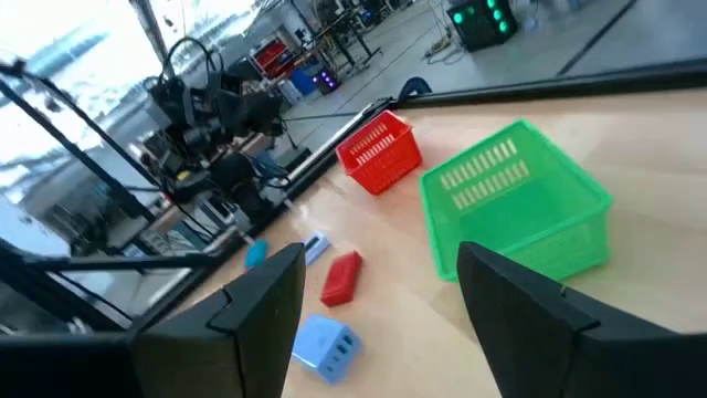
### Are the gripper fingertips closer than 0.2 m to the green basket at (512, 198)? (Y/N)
N

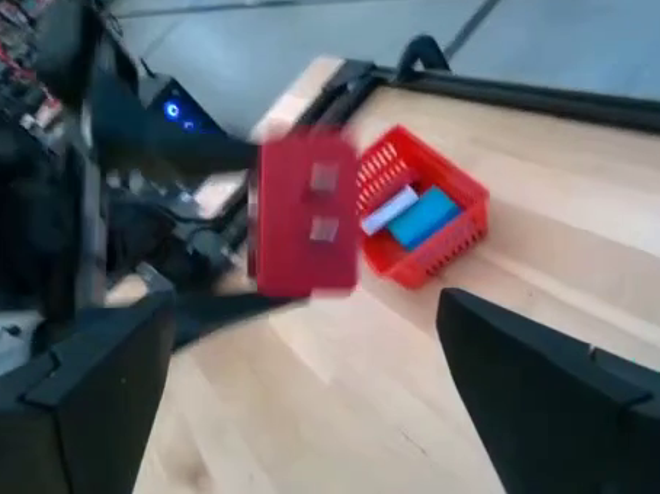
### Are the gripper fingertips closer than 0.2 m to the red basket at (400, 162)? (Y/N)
N

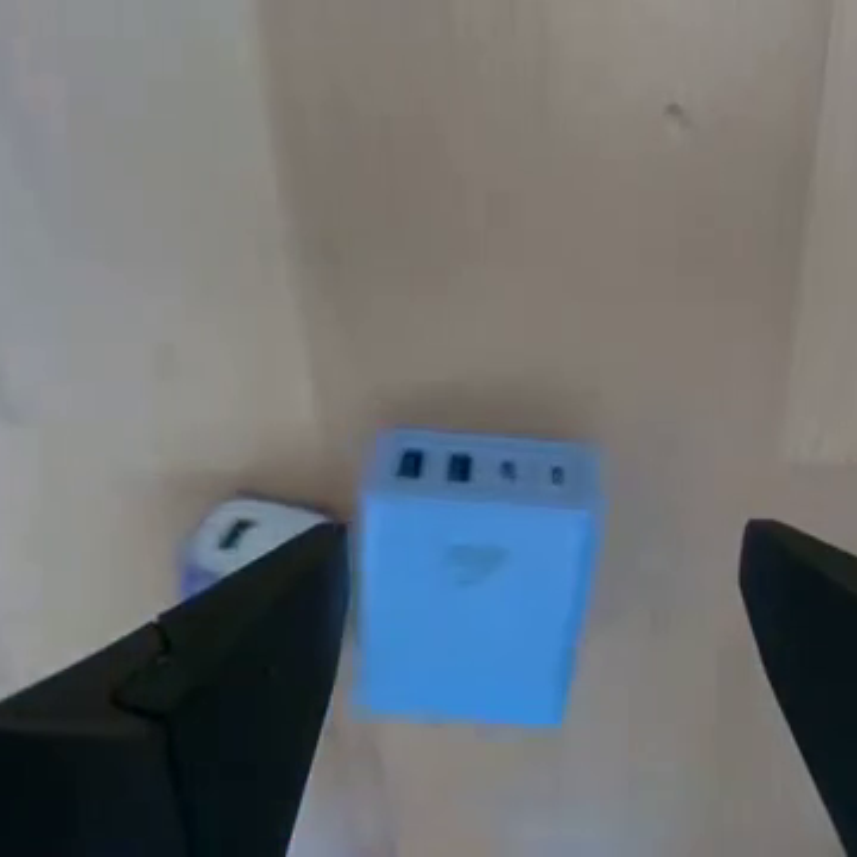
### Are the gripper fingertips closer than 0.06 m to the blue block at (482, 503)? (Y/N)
Y

